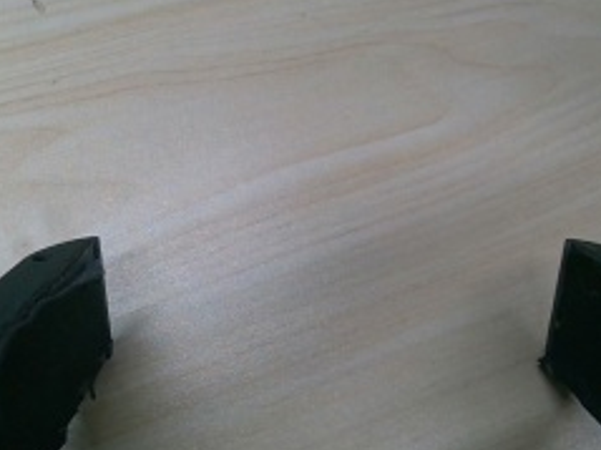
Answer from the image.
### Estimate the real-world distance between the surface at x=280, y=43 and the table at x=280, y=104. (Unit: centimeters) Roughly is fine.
Approx. 2 cm.

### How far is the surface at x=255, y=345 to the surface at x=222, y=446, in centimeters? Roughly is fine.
Approx. 2 cm.

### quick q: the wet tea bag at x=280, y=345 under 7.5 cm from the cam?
Wet tea bag not found.

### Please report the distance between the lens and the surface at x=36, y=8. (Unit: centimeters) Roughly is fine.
Approx. 15 cm.

